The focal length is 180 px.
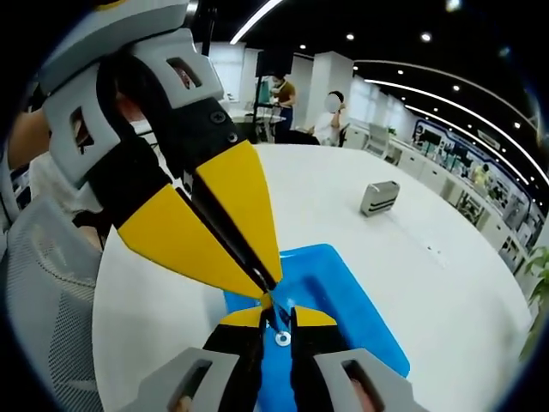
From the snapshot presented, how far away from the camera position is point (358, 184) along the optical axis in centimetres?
49.7

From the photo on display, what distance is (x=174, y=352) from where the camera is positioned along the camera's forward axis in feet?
0.392

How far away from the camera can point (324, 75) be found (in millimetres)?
2701

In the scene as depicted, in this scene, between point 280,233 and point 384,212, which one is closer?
point 280,233

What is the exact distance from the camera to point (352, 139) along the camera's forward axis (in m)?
2.729

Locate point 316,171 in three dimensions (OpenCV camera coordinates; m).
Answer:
(0.118, -0.141, 0.528)

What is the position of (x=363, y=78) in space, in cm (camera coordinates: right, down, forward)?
(237.9, -385.1, 346.4)

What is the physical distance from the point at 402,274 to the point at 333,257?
0.156 meters

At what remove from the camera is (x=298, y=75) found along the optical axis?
350.8 centimetres

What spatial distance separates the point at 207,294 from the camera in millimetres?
184

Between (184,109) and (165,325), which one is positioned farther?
(165,325)

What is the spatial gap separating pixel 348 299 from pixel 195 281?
17.6 centimetres

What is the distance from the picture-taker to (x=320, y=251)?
192 mm

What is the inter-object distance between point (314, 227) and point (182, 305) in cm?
23.4

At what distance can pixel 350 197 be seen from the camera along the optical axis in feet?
1.366

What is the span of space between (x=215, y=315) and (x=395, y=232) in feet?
1.181

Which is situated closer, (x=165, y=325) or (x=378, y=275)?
(x=165, y=325)
